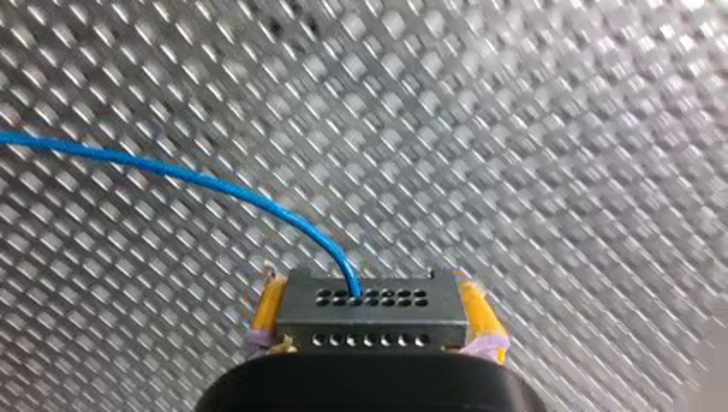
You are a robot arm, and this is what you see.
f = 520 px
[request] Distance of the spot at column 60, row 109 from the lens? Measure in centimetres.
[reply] 27.1
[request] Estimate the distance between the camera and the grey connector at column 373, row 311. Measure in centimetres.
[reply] 12.1
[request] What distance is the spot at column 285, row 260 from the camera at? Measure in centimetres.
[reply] 31.9
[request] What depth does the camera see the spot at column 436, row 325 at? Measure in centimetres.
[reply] 11.9
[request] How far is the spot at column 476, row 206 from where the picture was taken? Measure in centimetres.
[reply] 30.3
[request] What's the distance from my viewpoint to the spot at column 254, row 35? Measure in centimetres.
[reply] 25.5
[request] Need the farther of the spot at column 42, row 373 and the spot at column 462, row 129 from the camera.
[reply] spot at column 42, row 373
